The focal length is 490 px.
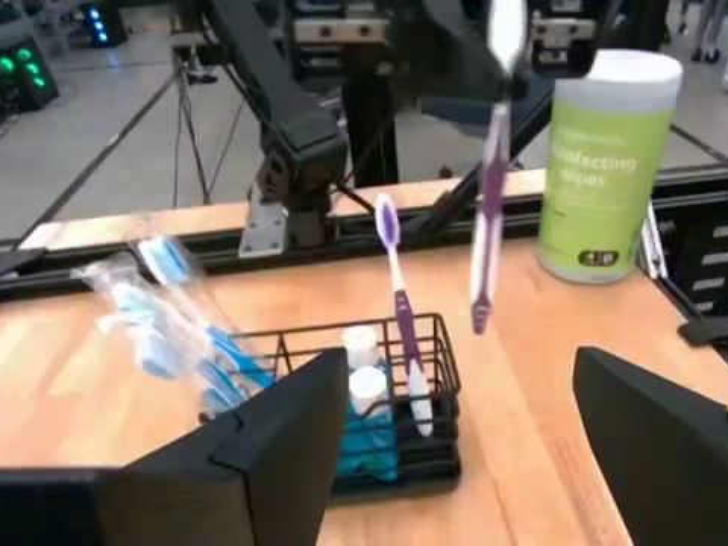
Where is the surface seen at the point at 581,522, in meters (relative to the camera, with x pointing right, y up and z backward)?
(0.143, -0.165, -0.307)

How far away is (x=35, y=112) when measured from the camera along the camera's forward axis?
13.875 ft

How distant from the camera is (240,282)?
1.874ft

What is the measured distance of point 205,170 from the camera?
2940 millimetres

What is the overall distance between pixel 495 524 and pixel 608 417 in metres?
0.271

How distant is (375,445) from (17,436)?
0.314 metres

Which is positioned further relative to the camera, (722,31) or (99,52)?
(99,52)

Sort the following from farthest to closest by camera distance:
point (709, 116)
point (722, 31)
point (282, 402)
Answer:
point (722, 31), point (709, 116), point (282, 402)

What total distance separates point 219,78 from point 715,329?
1128 mm

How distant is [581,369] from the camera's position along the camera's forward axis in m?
0.099

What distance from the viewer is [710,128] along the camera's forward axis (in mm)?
2826

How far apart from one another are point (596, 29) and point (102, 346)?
0.501m

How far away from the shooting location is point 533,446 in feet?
1.168

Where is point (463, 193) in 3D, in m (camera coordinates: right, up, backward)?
(0.115, 0.091, -0.556)

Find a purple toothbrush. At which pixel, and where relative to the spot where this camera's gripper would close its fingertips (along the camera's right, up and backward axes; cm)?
(399,304), offset (0.3, -0.1, -21.9)

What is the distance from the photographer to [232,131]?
11.194 ft

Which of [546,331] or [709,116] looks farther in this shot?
[709,116]

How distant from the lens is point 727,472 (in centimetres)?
5.7
